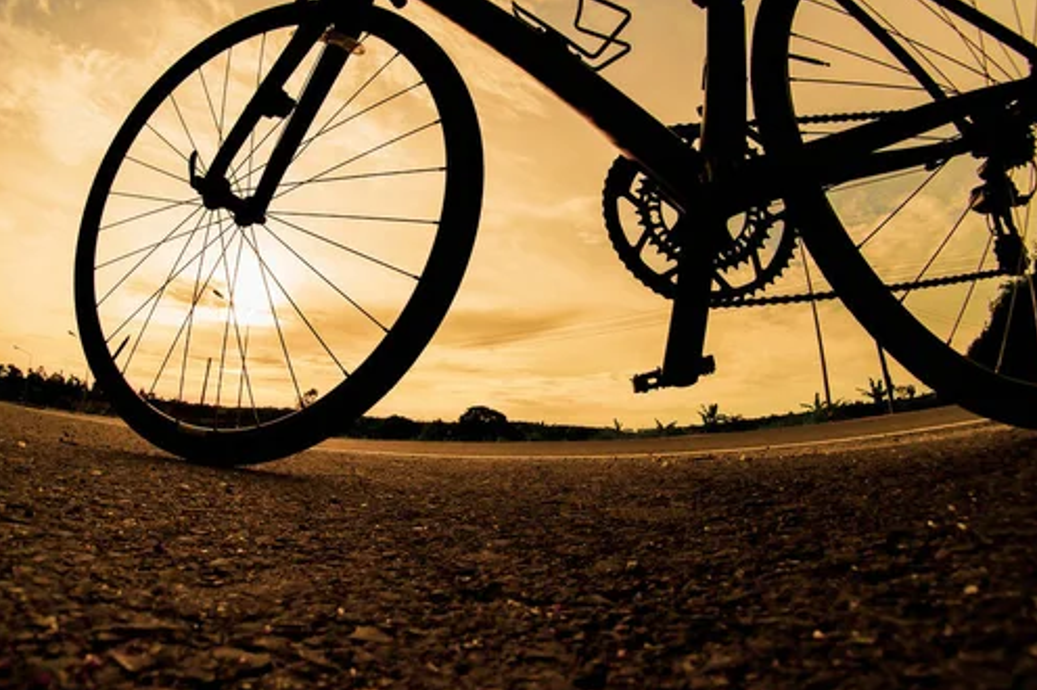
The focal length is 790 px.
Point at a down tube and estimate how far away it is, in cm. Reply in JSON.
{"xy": [557, 76], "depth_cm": 103.1}
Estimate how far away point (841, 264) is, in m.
0.859
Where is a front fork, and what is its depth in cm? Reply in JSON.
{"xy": [325, 74], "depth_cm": 112.9}
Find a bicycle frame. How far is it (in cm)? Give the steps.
Position in the image: (588, 95)
Edge pixels: (300, 32), (958, 145)
Size in the image = √((958 - 300)² + (145 - 32)²) = 668 px
Physical size ≈ 85.9 cm
Distance from the camera = focal length × physical size / size in the image = 790 × 85.9 / 668 = 101.6 cm
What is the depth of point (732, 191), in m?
0.956
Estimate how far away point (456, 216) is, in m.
0.943
